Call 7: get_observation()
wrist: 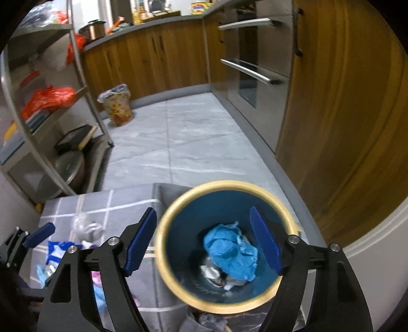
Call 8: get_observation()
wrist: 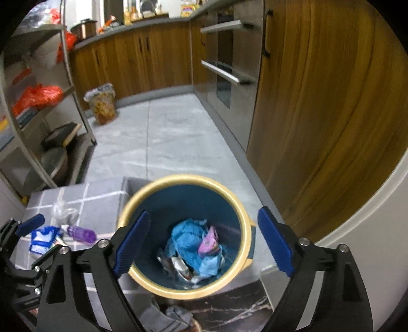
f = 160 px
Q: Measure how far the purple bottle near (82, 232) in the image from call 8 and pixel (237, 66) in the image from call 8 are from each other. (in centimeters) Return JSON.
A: {"answer_cm": 71.8}
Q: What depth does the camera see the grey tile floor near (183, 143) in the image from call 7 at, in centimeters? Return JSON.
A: {"answer_cm": 88.2}
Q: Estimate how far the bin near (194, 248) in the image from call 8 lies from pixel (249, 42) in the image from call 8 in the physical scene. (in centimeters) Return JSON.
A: {"answer_cm": 65.3}
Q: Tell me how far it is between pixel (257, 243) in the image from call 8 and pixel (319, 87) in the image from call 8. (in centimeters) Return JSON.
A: {"answer_cm": 50.7}
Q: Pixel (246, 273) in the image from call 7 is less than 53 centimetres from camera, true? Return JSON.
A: {"answer": true}
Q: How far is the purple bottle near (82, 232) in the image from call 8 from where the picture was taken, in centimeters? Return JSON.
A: {"answer_cm": 24.9}
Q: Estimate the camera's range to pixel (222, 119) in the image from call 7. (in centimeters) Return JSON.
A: {"answer_cm": 102.9}
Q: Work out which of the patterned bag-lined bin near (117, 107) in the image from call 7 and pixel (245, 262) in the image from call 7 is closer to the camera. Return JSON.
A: {"answer": "pixel (245, 262) in the image from call 7"}
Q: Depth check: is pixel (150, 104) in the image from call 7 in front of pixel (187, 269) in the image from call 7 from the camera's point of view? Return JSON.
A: {"answer": false}
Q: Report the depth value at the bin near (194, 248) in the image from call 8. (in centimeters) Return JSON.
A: {"answer_cm": 39.7}
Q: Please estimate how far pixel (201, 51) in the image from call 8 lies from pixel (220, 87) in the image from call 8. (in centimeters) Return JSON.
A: {"answer_cm": 42.1}
